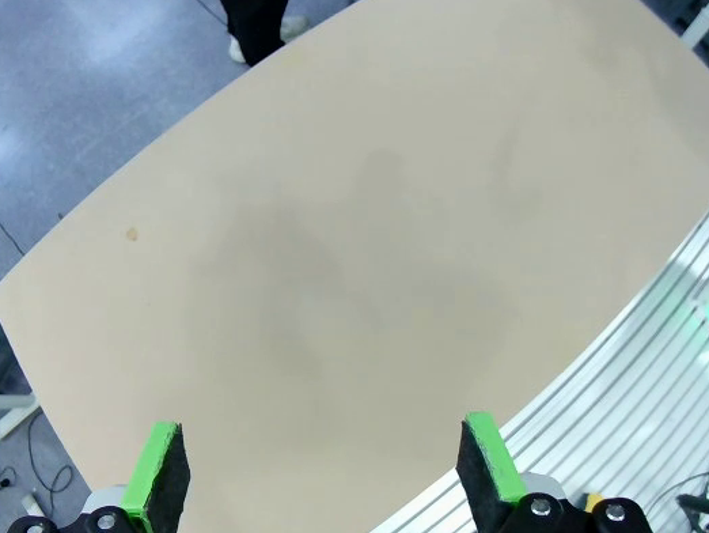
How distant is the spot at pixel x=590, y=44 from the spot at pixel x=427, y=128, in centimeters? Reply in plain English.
The segment joining the spot at pixel x=427, y=128 and the spot at pixel x=590, y=44 has a length of 33.8cm.

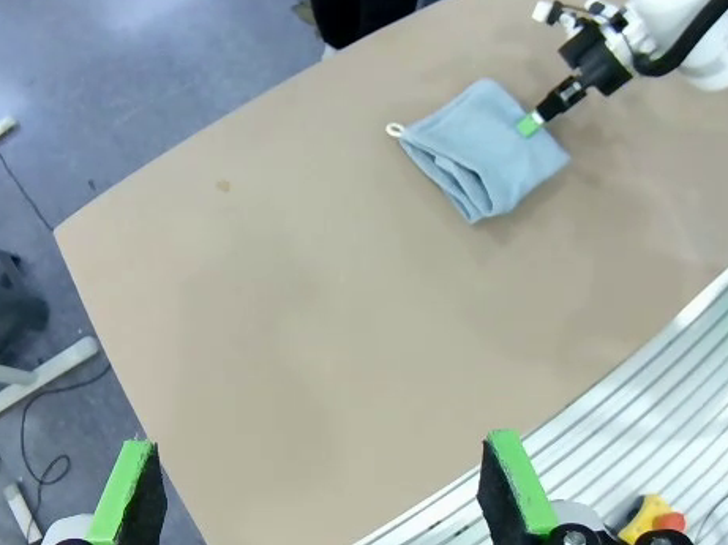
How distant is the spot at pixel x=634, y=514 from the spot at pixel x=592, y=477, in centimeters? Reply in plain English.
The segment joining the spot at pixel x=592, y=477 and the spot at pixel x=634, y=514 has a length of 9.6cm.

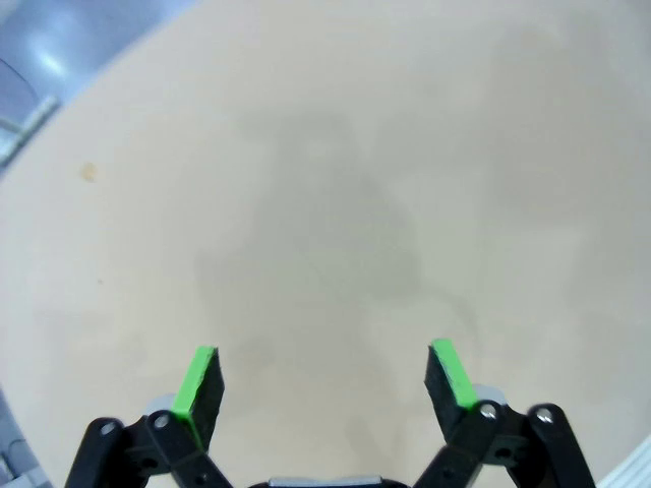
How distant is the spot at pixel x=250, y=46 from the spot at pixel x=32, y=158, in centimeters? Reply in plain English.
The segment joining the spot at pixel x=32, y=158 and the spot at pixel x=250, y=46 has a length of 26.7cm.

